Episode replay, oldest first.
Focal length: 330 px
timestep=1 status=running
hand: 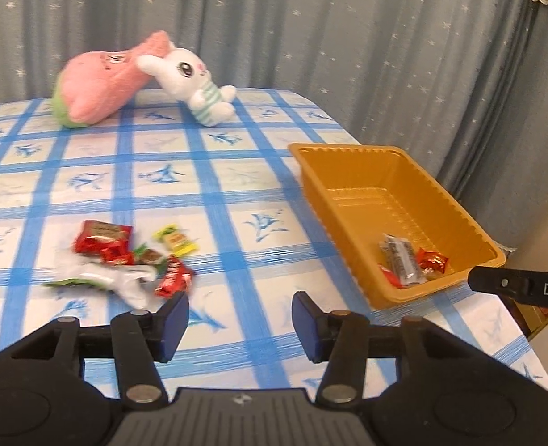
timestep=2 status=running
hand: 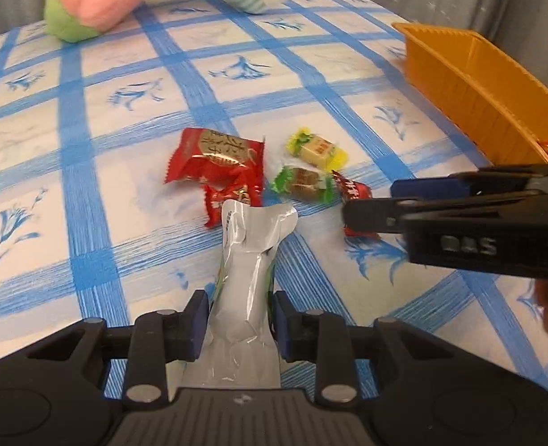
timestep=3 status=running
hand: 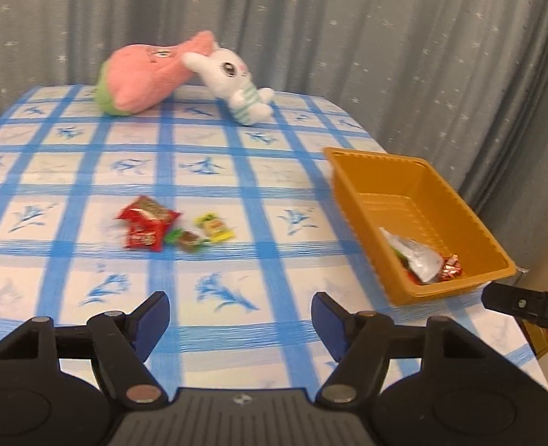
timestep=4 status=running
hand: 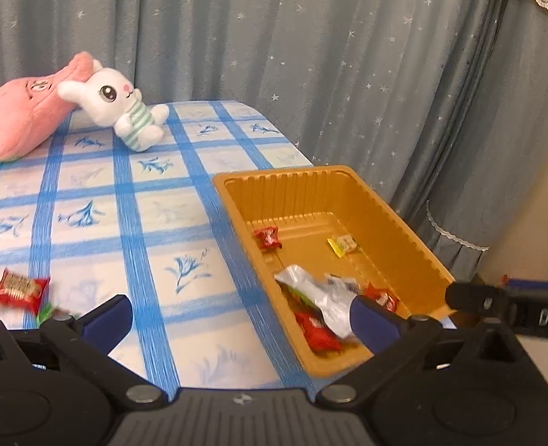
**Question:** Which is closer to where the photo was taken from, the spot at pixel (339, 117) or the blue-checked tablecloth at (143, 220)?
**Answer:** The blue-checked tablecloth at (143, 220).

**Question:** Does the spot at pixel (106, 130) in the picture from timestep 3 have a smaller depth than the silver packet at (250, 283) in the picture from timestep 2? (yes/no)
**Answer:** No.

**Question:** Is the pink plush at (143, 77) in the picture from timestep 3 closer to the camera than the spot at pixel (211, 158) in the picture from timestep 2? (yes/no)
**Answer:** No.

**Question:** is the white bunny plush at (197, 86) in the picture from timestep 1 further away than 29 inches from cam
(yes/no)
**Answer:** No.

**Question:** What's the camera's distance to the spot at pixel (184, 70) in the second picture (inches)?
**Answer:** ~12.1 inches.

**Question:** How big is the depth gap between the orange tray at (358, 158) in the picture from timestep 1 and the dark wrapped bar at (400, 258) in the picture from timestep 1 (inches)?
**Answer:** ~4.7 inches.

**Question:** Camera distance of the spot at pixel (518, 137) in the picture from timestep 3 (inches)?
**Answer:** ~43.7 inches.

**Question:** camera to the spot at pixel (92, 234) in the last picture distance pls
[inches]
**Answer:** ~14.4 inches.

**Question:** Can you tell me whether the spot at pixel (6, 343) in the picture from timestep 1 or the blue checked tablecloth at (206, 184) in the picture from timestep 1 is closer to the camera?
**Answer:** The spot at pixel (6, 343) in the picture from timestep 1.

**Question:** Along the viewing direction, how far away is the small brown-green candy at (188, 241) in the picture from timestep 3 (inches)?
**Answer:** ~14.2 inches.

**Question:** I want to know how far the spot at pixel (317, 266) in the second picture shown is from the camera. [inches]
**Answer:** ~8.0 inches.

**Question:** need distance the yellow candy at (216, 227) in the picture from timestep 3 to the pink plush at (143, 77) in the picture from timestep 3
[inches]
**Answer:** ~12.7 inches.

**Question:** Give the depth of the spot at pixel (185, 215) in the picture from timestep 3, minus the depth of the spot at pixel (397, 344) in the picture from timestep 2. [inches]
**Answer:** 12.8 inches.

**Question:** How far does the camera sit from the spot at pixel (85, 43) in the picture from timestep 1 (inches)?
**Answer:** ~24.9 inches.

